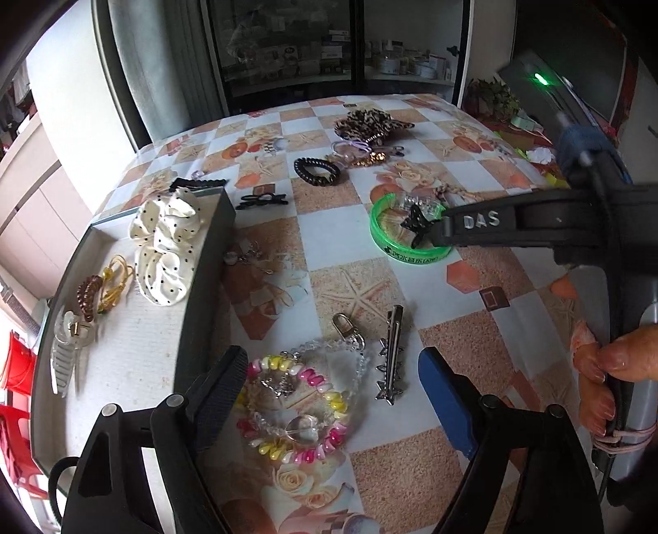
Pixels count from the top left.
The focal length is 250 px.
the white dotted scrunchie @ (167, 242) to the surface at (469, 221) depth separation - 58mm
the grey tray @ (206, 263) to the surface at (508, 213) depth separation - 84mm
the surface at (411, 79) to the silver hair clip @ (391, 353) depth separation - 570mm
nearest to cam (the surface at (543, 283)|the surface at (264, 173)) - The surface at (543, 283)
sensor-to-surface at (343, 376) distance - 149mm
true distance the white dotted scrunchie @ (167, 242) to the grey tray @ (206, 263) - 39mm
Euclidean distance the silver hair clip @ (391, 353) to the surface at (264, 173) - 243mm
